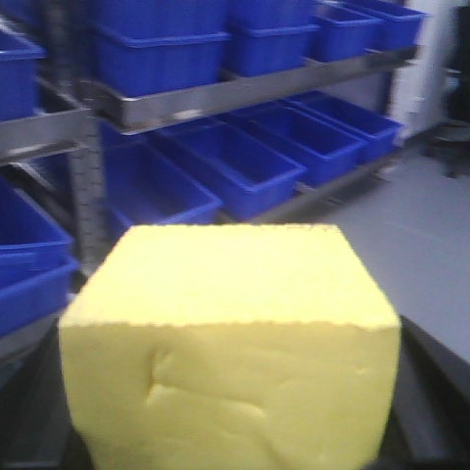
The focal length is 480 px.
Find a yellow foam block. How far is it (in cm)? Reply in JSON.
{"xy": [229, 344], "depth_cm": 8.0}
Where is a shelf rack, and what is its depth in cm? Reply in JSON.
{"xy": [161, 103], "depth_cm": 132.3}
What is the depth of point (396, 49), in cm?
228.0
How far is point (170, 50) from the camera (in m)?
1.27
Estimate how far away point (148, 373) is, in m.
0.08
